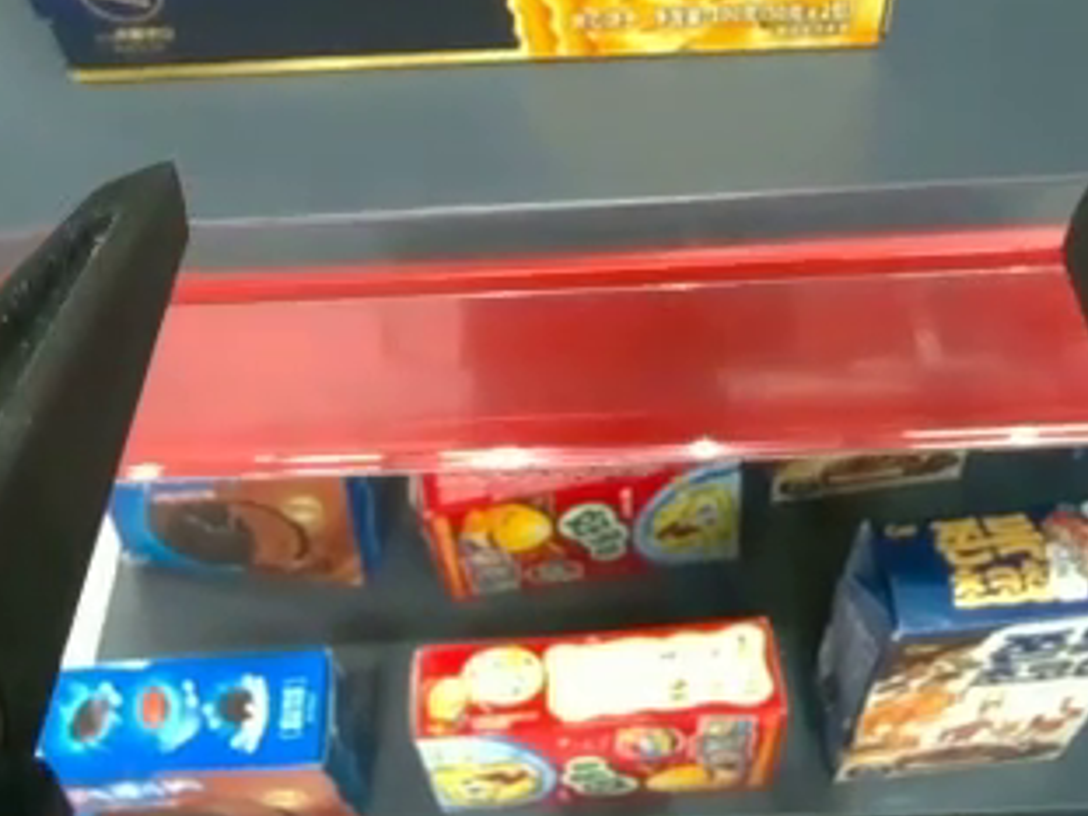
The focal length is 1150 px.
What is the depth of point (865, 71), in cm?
21.5
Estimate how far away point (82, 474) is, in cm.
9.8
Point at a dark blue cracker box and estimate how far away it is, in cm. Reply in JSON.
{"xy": [1005, 604], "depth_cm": 40.6}
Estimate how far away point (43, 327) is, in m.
0.098
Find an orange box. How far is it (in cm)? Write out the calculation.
Pixel: (617, 716)
Endpoints: (414, 730), (784, 701)
Size in pixels = √((784 − 414)² + (730 − 701)²) = 371 px
Physical size ≈ 14.7 cm
Depth = focal length × physical size ÷ size in pixels = 1150 × 14.7 ÷ 371 = 45.6 cm
